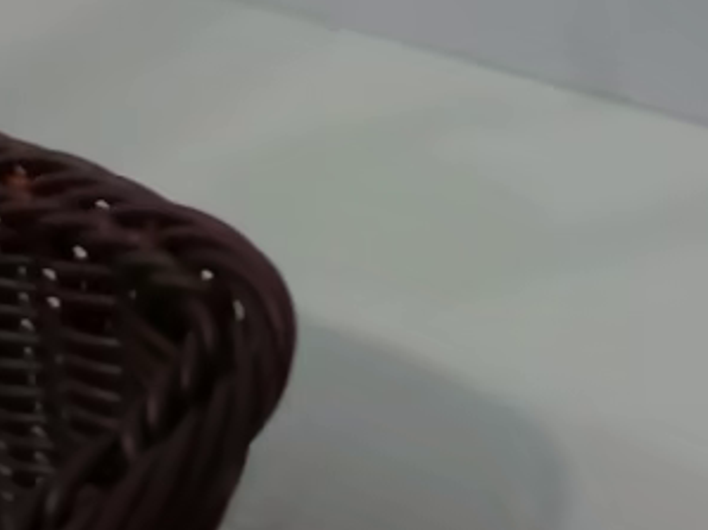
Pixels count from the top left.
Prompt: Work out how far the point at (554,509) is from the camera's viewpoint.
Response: The point at (554,509) sits about 417 millimetres away.

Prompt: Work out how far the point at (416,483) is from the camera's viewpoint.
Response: The point at (416,483) sits about 430 millimetres away.

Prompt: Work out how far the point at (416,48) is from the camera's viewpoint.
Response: The point at (416,48) sits about 670 millimetres away.

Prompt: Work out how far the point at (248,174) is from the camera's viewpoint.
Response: The point at (248,174) sits about 590 millimetres away.

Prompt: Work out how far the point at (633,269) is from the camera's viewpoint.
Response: The point at (633,269) sits about 515 millimetres away.

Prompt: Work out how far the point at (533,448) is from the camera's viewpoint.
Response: The point at (533,448) sits about 441 millimetres away.

